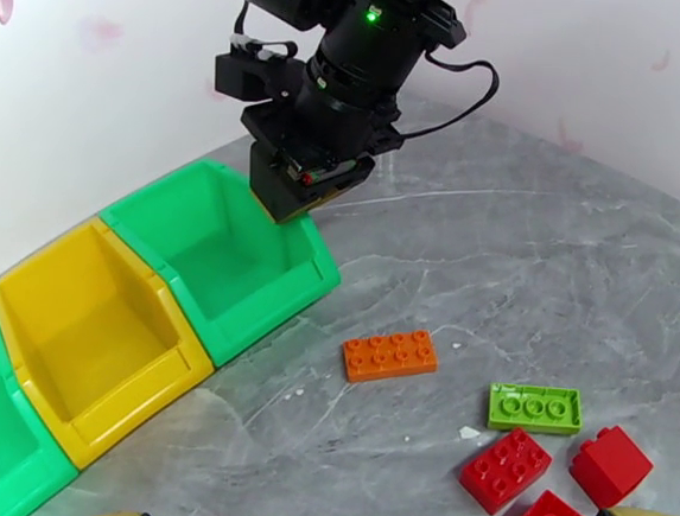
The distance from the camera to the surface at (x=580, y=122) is 24.6 inches.
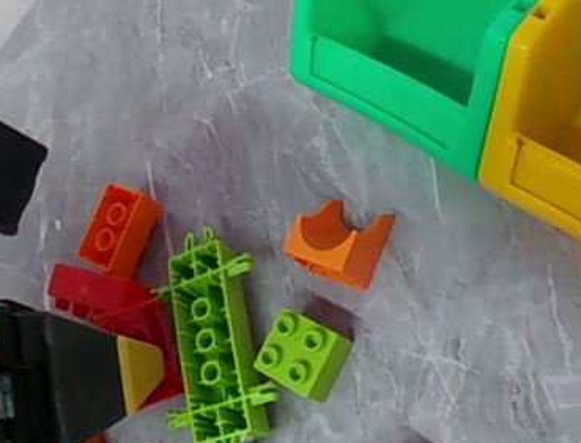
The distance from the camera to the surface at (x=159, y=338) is 13.3 inches.
